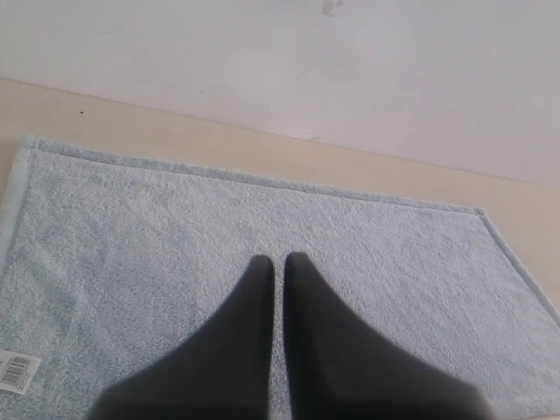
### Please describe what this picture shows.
The picture shows a grey towel with a small printed tag, spread flat in front of a plain pale wall, with two gripper fingers in the foreground.

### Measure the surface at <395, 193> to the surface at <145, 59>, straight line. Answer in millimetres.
454 mm.

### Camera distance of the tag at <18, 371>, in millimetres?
337 mm.

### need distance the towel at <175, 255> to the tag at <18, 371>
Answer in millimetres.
177 mm.

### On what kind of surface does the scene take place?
A light wooden surface.

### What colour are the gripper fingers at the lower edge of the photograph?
The gripper fingers are black.

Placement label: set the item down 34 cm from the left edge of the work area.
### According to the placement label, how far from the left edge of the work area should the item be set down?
34 cm.

